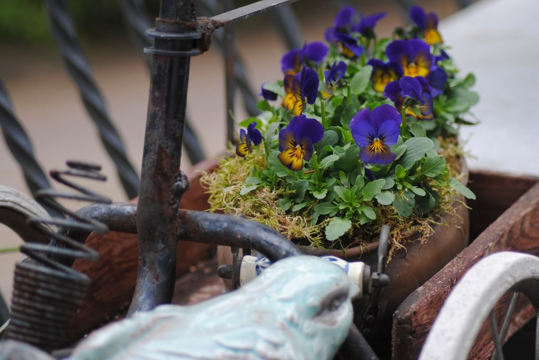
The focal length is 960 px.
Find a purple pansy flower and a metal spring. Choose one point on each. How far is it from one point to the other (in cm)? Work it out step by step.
Purple pansy flower: pixel (376, 133), depth ≈ 67.4 cm
Metal spring: pixel (52, 266), depth ≈ 59.8 cm
Difference across the image ≈ 22.8 cm
Depth difference = 67.4 − 59.8 = 7.6 cm
Distance = √(difference across the image² + depth difference²) = √(22.8² + 7.6²) = 24.0 cm
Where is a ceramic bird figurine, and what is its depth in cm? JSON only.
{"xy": [242, 320], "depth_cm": 52.3}
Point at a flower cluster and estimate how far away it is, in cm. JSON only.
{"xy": [359, 129], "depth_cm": 67.2}
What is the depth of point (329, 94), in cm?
76.5
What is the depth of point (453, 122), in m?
0.856
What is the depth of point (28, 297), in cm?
55.2
